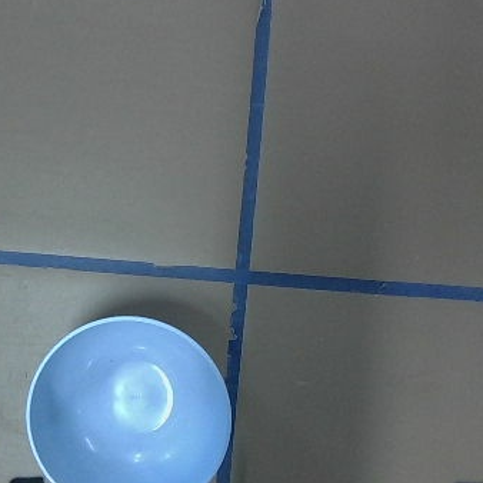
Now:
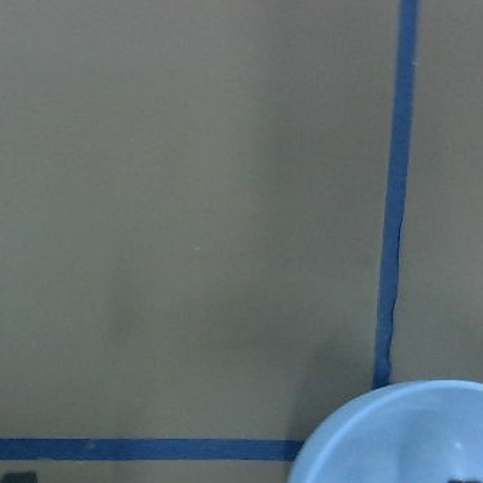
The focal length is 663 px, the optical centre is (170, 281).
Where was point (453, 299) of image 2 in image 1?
out of view
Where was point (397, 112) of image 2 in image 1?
out of view
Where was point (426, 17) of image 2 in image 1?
out of view
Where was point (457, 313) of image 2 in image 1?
out of view
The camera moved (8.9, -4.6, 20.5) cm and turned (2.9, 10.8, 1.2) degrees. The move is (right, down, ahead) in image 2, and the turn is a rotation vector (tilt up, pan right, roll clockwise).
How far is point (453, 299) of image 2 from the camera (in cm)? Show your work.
Match in image 1: out of view, so can't triangulate
Depth by eye ≈ 31.6 cm
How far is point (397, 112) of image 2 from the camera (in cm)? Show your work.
Match in image 1: out of view, so can't triangulate
Depth by eye ≈ 30.6 cm
